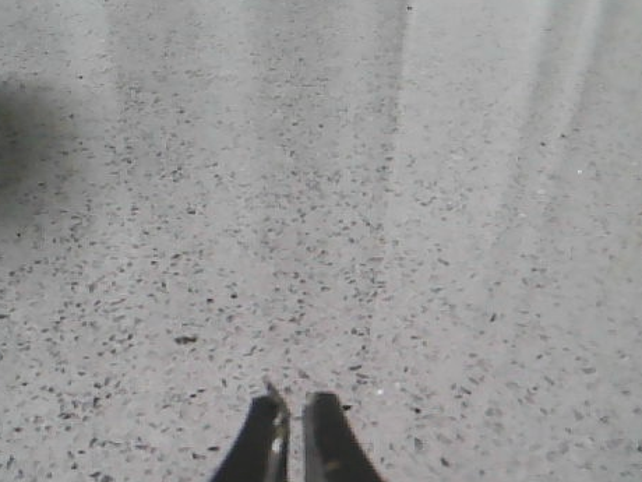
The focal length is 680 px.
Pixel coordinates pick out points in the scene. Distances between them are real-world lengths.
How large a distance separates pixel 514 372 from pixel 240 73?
221 millimetres

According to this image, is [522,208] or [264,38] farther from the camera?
[264,38]

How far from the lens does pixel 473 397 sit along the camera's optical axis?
175 mm

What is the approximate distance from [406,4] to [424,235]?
0.259 meters

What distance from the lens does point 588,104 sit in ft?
1.074

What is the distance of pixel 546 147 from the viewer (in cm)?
29.0

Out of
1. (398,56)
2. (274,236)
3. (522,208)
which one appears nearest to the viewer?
(274,236)

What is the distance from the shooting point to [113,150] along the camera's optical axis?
27.5cm

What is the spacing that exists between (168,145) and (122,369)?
4.99 inches

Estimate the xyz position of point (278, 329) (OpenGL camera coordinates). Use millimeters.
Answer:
(-12, -25, -192)

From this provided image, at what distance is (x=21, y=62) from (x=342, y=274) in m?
0.231

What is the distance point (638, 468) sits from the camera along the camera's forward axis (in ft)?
0.523

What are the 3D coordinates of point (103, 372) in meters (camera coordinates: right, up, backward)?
(-0.057, -0.034, -0.176)

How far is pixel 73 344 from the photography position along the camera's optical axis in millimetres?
184

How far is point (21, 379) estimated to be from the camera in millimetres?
172

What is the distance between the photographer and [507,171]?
0.273 meters

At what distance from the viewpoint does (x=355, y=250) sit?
225 millimetres

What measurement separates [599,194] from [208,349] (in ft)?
0.527

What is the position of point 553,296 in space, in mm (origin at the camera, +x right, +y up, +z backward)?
(70, -17, -210)

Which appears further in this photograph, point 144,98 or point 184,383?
point 144,98

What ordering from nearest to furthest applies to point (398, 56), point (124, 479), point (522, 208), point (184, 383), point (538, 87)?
point (124, 479)
point (184, 383)
point (522, 208)
point (538, 87)
point (398, 56)

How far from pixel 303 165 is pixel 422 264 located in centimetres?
7.4

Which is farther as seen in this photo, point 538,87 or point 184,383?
point 538,87
